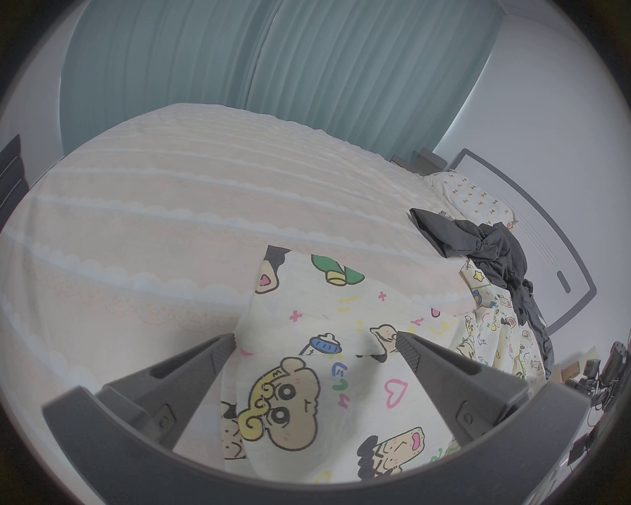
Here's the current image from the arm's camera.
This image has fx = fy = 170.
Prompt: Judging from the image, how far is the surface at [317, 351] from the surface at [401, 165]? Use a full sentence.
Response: The Euclidean distance from the surface at [317, 351] to the surface at [401, 165] measures 67.7 inches.

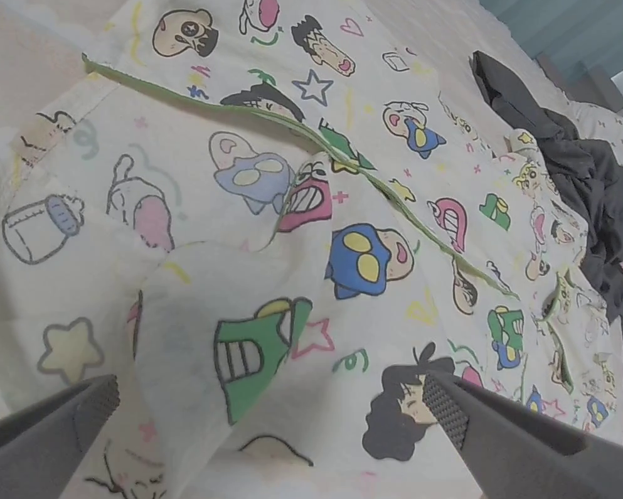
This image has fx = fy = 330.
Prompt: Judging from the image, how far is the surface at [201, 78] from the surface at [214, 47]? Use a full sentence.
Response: The Euclidean distance from the surface at [201, 78] to the surface at [214, 47] measures 1.2 inches.

